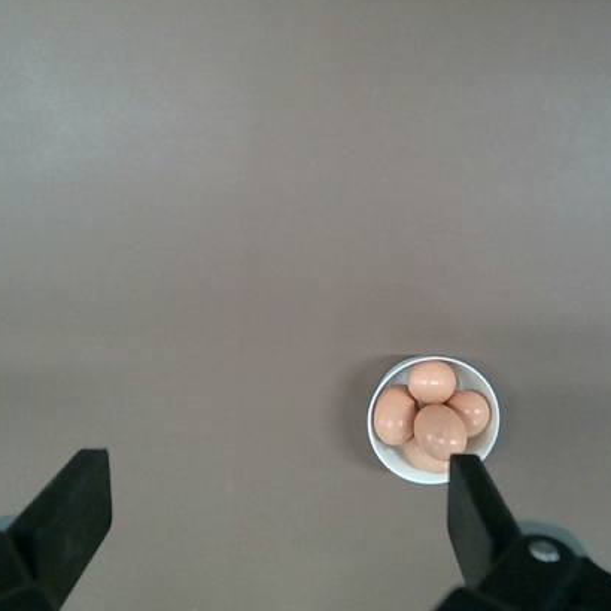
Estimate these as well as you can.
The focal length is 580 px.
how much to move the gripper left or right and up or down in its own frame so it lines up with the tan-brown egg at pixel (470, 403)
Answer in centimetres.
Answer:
right 14.6 cm, down 11.3 cm
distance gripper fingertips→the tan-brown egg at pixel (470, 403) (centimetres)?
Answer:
38.7 cm
